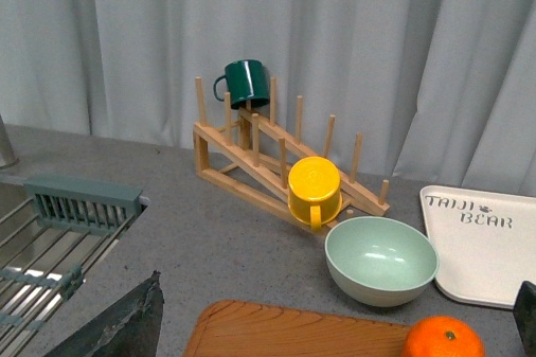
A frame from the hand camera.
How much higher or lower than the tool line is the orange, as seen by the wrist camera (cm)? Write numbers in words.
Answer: down: twenty-two centimetres
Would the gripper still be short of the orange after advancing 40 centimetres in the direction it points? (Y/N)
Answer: N
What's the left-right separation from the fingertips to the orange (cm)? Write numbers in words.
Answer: right: twelve centimetres
